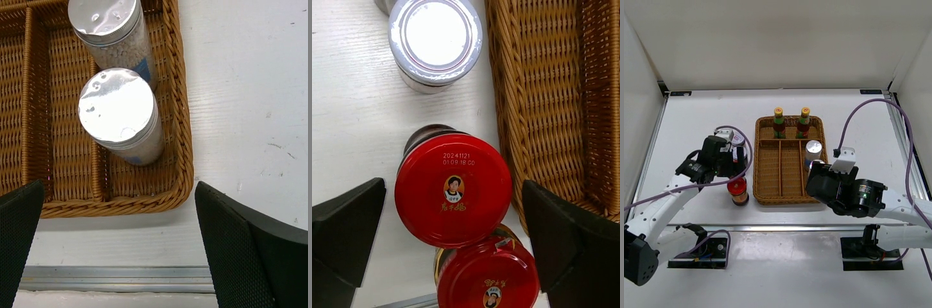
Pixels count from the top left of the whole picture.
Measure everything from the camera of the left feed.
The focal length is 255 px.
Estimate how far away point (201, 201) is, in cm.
13.8
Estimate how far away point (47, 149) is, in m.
0.346
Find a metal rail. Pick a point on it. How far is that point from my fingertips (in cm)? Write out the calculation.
Where the fingertips would meet: at (119, 188), depth ≈ 14.9 cm
Metal rail: at (116, 279), depth ≈ 32.4 cm
Forward = object depth - fingertip depth = 32.4 - 14.9 = 17.5 cm
Right of the fingertips ≈ -1.0 cm
Down from the fingertips ≈ 13.8 cm
Total distance = √(forward² + right² + down²) = √(17.5² + (-1.0)² + 13.8²) = 22.3 cm
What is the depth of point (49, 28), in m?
0.366
